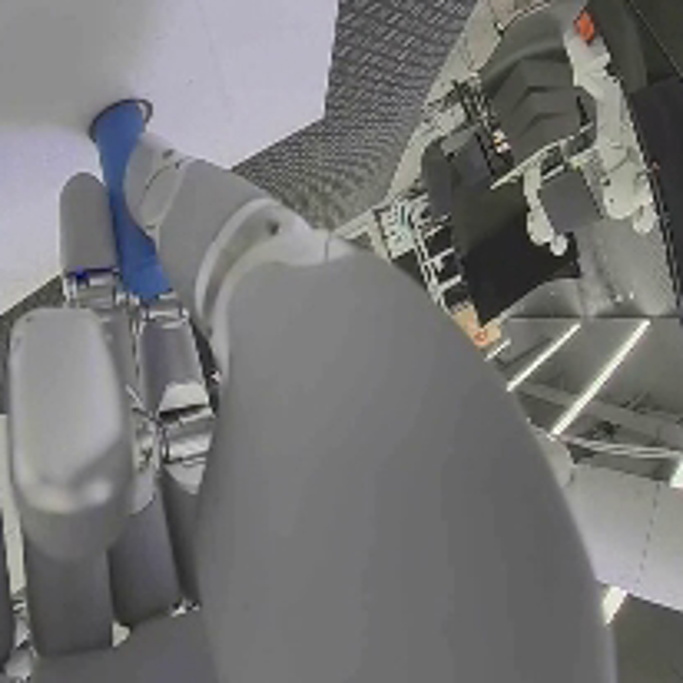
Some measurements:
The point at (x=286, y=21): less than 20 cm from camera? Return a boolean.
true

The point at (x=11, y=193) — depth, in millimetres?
115 mm

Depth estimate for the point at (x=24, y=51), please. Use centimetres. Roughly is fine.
7 cm

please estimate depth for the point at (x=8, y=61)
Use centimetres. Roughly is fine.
7 cm

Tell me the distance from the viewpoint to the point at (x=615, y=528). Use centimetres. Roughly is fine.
38 cm

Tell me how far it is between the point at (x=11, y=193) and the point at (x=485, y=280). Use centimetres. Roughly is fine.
276 cm

